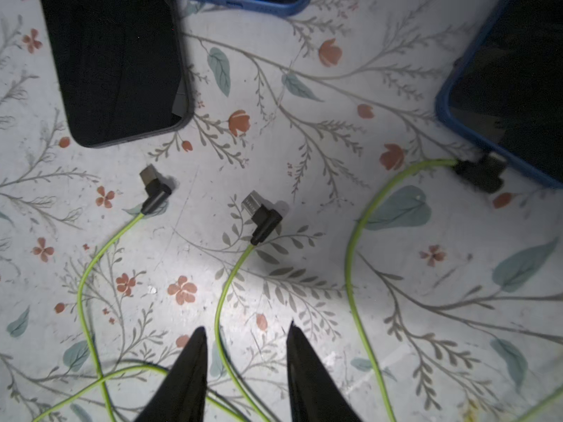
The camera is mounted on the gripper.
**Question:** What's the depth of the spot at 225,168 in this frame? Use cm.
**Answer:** 12.3 cm

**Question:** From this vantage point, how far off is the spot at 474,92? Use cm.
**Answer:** 11.4 cm

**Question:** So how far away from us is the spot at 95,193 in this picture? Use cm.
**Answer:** 12.5 cm

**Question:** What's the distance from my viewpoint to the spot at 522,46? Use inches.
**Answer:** 4.4 in

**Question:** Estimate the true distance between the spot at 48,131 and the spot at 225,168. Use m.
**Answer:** 0.108 m

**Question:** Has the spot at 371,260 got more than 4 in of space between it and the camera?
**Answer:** yes

